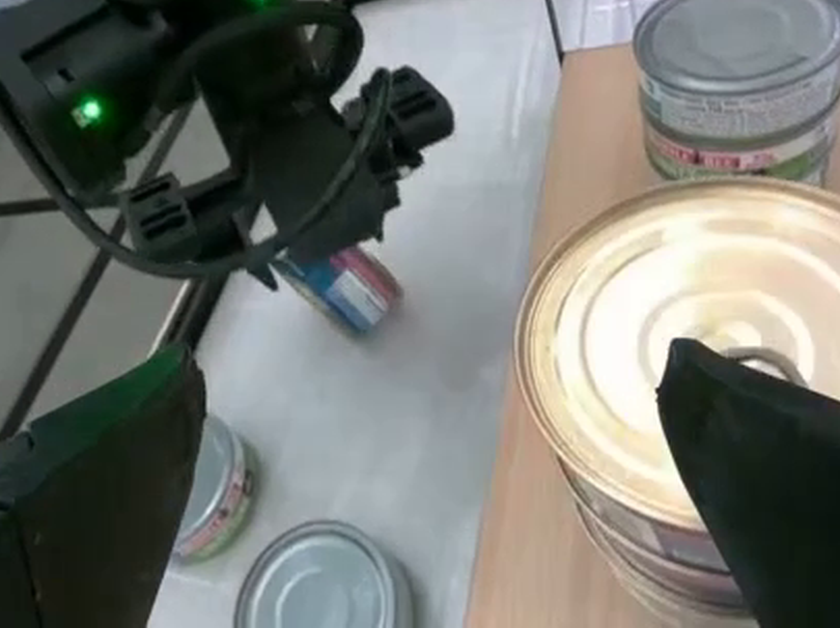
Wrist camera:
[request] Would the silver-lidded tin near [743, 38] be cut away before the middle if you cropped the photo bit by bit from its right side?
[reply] yes
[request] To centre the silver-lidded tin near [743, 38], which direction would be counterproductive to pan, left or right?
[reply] left
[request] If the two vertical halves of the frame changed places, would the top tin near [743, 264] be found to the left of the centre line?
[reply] yes
